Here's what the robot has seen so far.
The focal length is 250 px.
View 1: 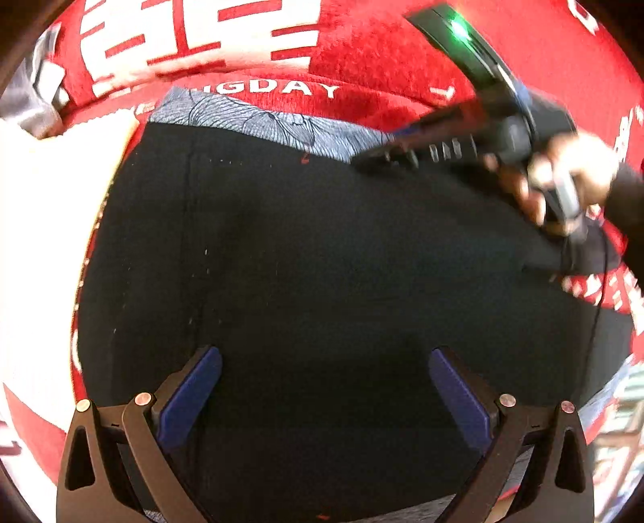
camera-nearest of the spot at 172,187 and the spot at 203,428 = The spot at 203,428.
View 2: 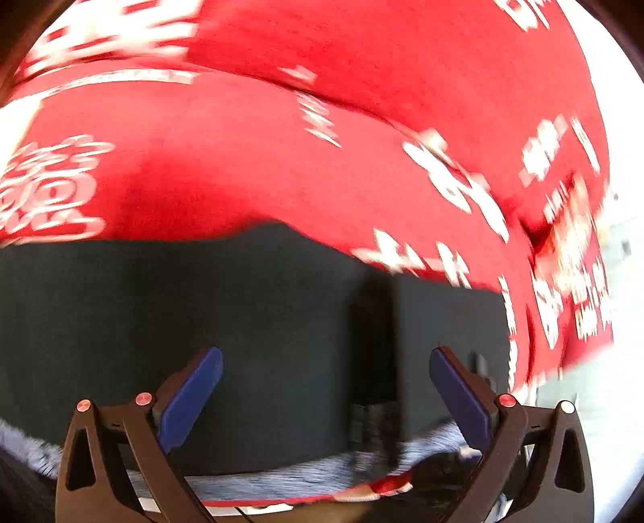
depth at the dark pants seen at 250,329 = 152 mm.
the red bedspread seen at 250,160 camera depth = 220 mm.
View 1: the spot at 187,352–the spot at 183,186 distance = 114 mm.
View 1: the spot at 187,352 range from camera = 119 mm.
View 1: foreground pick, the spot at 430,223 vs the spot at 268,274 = The spot at 268,274.
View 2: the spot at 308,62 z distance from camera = 252 mm.
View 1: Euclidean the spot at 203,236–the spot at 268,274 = 50 mm.
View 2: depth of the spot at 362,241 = 246 mm.
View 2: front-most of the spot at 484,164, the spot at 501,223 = The spot at 484,164.
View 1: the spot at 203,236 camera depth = 143 mm.
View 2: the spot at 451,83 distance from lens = 260 mm.
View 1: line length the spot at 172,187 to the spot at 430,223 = 193 mm.
